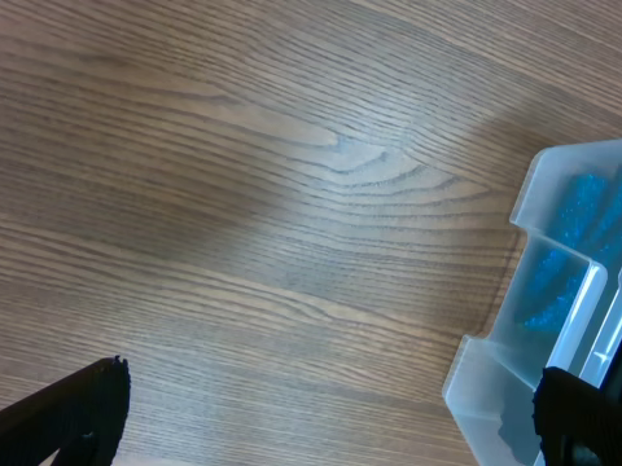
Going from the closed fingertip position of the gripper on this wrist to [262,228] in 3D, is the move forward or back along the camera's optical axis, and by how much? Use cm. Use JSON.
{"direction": "forward", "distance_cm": 21.5}

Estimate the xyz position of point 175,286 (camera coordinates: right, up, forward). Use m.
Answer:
(-0.098, -0.039, 0.310)

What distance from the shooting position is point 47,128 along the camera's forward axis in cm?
27.7

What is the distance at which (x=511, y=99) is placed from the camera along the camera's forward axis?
315 millimetres

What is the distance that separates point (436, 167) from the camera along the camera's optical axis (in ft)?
1.04

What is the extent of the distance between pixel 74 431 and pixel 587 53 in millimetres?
393

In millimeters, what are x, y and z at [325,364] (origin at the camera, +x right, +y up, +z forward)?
(12, -107, 341)

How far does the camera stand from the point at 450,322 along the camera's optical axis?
0.35m

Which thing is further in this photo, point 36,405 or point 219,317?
point 219,317

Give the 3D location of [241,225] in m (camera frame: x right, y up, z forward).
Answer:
(-0.050, 0.005, 0.307)

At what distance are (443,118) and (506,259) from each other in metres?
0.13

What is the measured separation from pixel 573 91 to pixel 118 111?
1.104ft

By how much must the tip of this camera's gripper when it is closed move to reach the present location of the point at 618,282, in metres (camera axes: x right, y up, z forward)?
(0.156, 0.008, 0.114)

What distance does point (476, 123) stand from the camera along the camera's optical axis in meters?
0.32

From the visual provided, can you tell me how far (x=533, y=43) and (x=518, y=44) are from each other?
0.01 meters

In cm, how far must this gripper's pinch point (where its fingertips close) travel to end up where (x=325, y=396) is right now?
27.2

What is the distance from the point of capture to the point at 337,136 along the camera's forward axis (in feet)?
0.99

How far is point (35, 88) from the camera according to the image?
27.1cm

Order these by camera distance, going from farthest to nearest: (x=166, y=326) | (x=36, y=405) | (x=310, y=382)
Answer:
(x=310, y=382) → (x=166, y=326) → (x=36, y=405)

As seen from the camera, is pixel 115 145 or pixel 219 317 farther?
pixel 219 317

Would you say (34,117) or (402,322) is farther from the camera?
(402,322)

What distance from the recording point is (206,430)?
338mm

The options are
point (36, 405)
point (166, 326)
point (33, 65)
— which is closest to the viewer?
point (36, 405)

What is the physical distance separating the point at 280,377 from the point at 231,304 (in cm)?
7.3

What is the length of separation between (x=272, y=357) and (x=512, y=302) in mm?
205

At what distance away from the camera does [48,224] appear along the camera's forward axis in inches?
11.39

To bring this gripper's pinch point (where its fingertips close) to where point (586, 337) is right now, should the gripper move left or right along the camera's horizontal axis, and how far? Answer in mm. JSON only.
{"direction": "right", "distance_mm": 153}
